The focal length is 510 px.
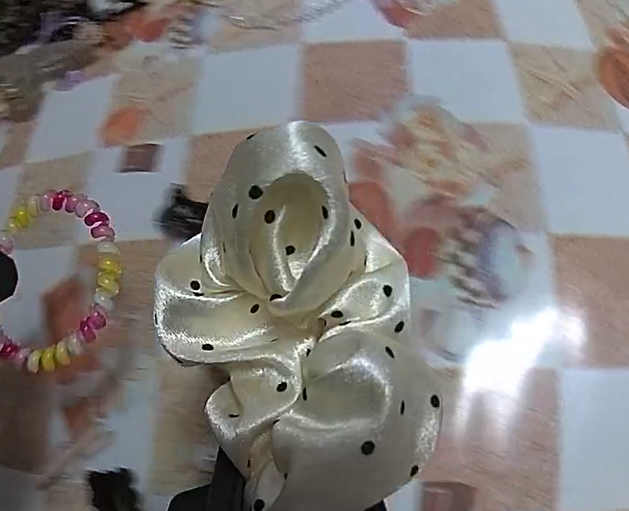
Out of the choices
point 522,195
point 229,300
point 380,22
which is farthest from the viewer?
point 380,22

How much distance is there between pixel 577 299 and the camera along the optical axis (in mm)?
219

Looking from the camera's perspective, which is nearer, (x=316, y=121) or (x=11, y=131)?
(x=316, y=121)

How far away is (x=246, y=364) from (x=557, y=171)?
216mm

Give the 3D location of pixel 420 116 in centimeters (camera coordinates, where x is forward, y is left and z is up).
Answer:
(26.9, -5.9, 7.7)

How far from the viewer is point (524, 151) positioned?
0.252 meters

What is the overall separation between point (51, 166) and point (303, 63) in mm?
174

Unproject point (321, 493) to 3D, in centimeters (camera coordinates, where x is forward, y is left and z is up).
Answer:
(8.1, -0.2, -4.1)

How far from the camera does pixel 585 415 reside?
0.653ft

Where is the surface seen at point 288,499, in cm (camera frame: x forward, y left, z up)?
(8.4, 0.4, -4.4)

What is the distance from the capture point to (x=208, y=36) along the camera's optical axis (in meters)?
0.319

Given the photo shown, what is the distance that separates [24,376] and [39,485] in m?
0.063

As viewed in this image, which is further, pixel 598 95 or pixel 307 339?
pixel 598 95

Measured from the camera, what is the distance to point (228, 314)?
0.336ft

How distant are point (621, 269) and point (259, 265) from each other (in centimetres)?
20.7

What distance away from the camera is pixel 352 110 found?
276 mm

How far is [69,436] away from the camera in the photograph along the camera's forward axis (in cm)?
22.9

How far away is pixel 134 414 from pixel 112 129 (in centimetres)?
18.0

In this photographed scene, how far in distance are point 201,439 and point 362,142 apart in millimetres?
172

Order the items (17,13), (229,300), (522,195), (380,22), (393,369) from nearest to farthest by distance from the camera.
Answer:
(393,369) < (229,300) < (522,195) < (380,22) < (17,13)

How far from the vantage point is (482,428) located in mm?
205

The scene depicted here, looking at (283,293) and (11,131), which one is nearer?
(283,293)

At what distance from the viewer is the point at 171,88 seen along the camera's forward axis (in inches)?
12.00
